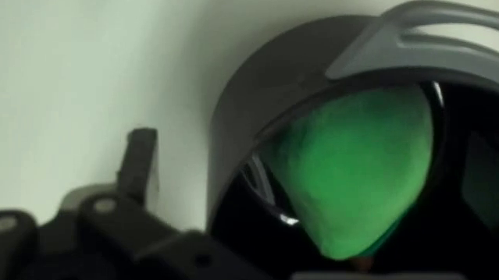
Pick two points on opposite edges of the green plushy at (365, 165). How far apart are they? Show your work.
Physical span ≈ 5.3 cm
Opposite edges: (293, 209), (433, 126)
Span in the image = √((433 - 293)² + (209 - 126)²) = 163 px
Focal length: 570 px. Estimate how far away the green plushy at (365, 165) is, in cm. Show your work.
Depth = focal length · physical span / span in the image = 570 · 5.3 / 163 = 18.5 cm
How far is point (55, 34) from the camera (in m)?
0.225
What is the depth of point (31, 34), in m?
0.225
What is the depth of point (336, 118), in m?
0.170
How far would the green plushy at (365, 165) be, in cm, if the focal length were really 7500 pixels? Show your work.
Depth = focal length · physical span / span in the image = 7500 · 5.3 / 163 = 243.9 cm
